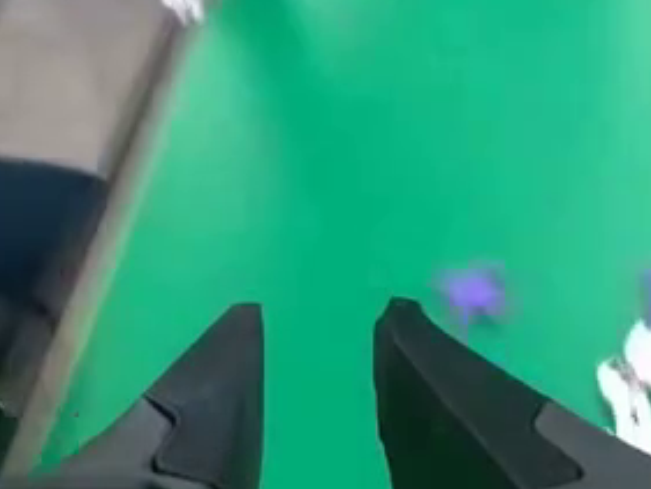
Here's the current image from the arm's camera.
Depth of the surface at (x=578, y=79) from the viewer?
13.9 in
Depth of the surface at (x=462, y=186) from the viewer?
13.0 in
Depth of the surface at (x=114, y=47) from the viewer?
18.7 in
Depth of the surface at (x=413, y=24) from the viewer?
16.0 in
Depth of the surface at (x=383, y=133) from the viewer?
14.2 in
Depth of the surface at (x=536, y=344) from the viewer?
10.9 in
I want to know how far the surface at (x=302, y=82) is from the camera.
15.8 in
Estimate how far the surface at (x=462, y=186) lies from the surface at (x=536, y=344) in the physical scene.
3.2 in
